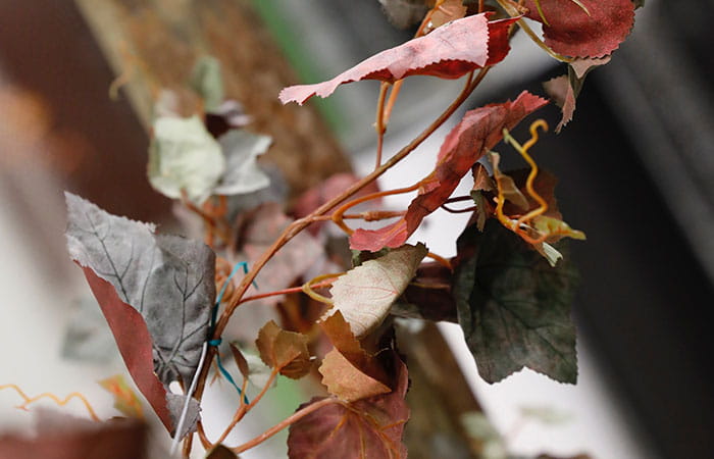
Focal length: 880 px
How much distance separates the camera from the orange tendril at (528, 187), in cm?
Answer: around 23.9 cm
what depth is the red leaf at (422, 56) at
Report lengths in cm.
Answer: around 20.8 cm
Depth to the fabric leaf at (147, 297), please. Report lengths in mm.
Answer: around 242 mm
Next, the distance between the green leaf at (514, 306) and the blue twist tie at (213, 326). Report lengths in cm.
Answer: around 8.7 cm
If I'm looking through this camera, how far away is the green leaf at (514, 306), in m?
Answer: around 0.256 m
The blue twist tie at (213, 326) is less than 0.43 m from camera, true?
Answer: yes
